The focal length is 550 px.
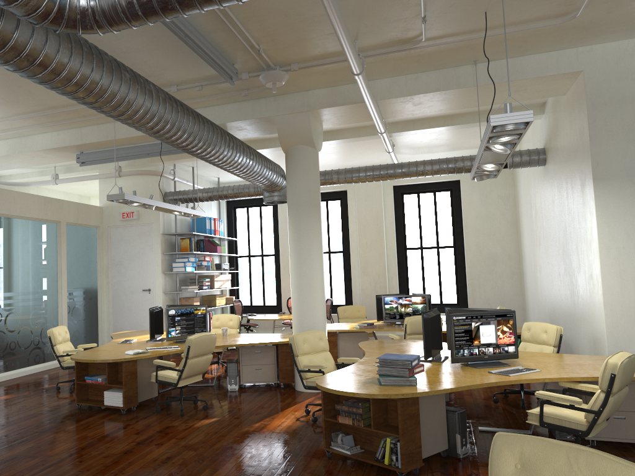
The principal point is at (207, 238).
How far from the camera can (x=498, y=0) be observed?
5.54 m

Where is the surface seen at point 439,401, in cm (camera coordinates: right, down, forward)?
(216, 152, 513)

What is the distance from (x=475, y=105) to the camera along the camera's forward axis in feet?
26.6

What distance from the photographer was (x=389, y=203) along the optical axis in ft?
46.5

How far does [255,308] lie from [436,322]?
9.51m

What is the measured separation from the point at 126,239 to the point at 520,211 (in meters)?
9.01

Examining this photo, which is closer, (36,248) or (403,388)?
(403,388)

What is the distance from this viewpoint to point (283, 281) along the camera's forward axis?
15164mm

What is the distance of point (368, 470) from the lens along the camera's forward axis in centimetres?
487

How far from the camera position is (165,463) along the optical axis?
5.22 m

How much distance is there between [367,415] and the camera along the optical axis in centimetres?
495

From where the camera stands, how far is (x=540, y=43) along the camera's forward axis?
6660 mm

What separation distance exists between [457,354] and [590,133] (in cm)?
341

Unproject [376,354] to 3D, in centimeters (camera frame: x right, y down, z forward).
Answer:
(207, 142, 674)

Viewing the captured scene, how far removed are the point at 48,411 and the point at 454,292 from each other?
17512 millimetres

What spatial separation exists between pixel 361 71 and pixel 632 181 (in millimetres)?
3519

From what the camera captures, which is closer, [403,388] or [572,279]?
[403,388]

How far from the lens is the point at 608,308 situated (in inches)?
258

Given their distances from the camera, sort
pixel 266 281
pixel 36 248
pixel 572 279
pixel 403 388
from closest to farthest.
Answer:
pixel 403 388 < pixel 572 279 < pixel 36 248 < pixel 266 281

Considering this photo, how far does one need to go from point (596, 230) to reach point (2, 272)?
9205mm

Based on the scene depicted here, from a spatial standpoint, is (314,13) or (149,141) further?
(149,141)

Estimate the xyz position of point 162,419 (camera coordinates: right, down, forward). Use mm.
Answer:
(-567, 2260, 6853)

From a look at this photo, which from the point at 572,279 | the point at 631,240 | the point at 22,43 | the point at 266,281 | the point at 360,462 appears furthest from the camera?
the point at 266,281
